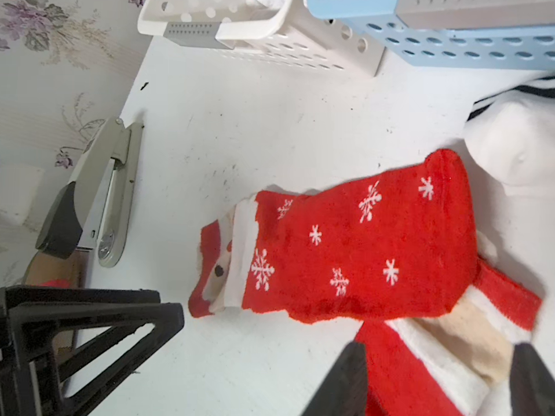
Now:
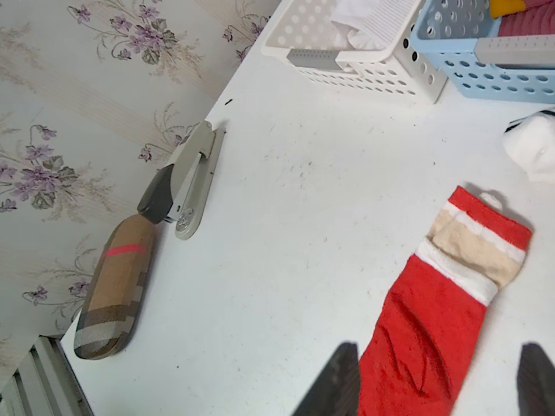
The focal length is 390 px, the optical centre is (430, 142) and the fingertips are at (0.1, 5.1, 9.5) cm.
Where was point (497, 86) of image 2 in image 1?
[450, 52]
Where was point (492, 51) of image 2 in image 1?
[423, 11]
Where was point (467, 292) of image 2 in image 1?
[446, 393]
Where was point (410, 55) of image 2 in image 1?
[318, 19]
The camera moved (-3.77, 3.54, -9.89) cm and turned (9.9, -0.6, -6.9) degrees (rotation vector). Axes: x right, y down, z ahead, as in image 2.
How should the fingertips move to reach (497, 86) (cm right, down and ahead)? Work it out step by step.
In image 1: (450, 52)
Lens distortion: small
Without the rotation = (450, 52) rotated by (-9.9, 0.6, 6.9) degrees = (460, 124)
Disparity in y = 124 − 86 = 38 px
Pixels from centre = 124 − 142 = -18 px
Depth = (focal length × move down − pixels from centre × move ahead) / disparity = (390 × 3.54 − (-18) × (-9.89)) / 38 = (1380.6 − 178.02) / 38 = 1202.58 / 38 = 31.6 cm
Right of the camera ≈ 5.4 cm
Down from the camera ≈ -4.2 cm
From the fingertips = (right, down, depth) − fingertips = (5.4, -4.2, 31.6) − (0.1, 5.1, 9.5) = (5.3, -9.3, 22.1) cm
Would closing now pinch that exact spot? no
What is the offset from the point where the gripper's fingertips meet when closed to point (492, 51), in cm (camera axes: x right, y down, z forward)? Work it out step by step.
In image 1: (423, 11)
Lens distortion: small
Without the rotation = (423, 11) rotated by (-9.9, 0.6, 6.9) degrees = (438, 83)
Disparity in x = 438 − 492 = -54 px
Pixels from centre = 438 − 430 = 8 px
Depth = (focal length × move right − pixels from centre × move ahead) / disparity = (390 × (-3.77) − 8 × (-9.89)) / (-54) = (-1470.3 − (-79.12)) / (-54) = -1391.18 / (-54) = 25.8 cm
Right of the camera ≈ 4.1 cm
Down from the camera ≈ -5.6 cm
From the fingertips = (right, down, depth) − fingertips = (4.1, -5.6, 25.8) − (0.1, 5.1, 9.5) = (4.0, -10.7, 16.3) cm
Would closing now pinch that exact spot? no
